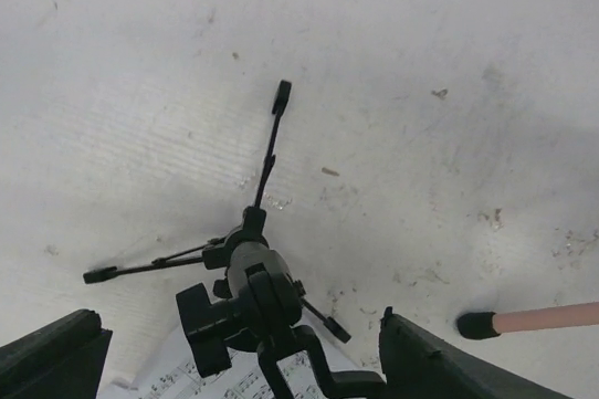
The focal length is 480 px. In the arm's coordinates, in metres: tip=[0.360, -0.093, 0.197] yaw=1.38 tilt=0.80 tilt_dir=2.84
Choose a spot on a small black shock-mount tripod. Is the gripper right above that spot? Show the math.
Small black shock-mount tripod: pixel (249, 272)
Going straight down, the gripper lands at: (239, 321)
Error right in the picture ≈ 0.002 m
Error up in the picture ≈ 0.016 m
Picture right, in the arm's axes = (cos(yaw), sin(yaw)) = (cos(1.38), sin(1.38)) = (0.190, 0.982)
Picture up, in the arm's axes = (-sin(yaw), cos(yaw)) = (-0.982, 0.190)
Move = error right · picture right + error up · picture up = 0.002 · (0.190, 0.982) + 0.016 · (-0.982, 0.190) = (-0.015, 0.005) m
Goal = tip + move = (0.360, -0.093) + (-0.015, 0.005) = (0.345, -0.088) m
Length of the move = √((-0.015)² + 0.005²) = 0.016 m
Lined up (within 0.02 m)? 0.016 < 0.02, so yes
